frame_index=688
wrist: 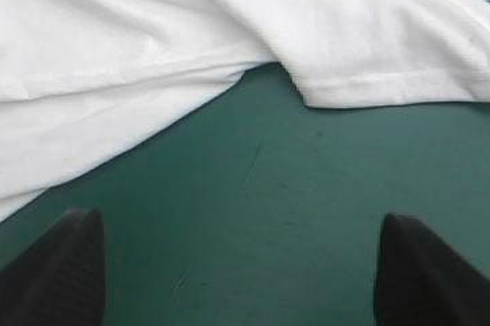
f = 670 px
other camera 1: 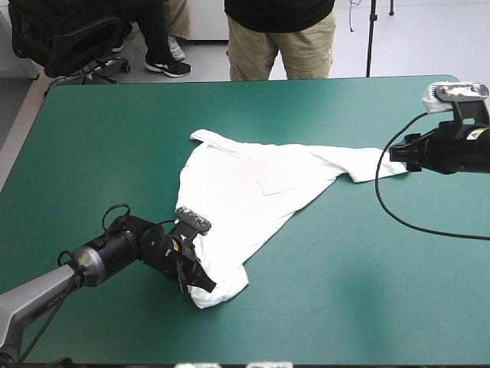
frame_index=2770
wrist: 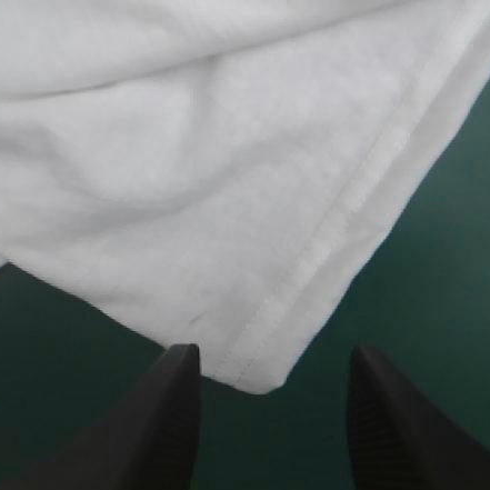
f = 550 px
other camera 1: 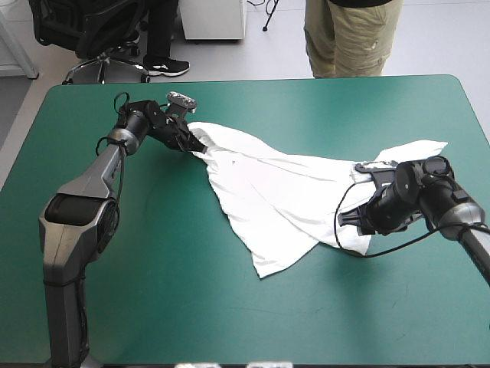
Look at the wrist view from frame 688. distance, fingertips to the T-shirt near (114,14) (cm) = 31.8
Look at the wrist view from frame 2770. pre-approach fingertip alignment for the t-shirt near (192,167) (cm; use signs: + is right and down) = -2.6, -3.3
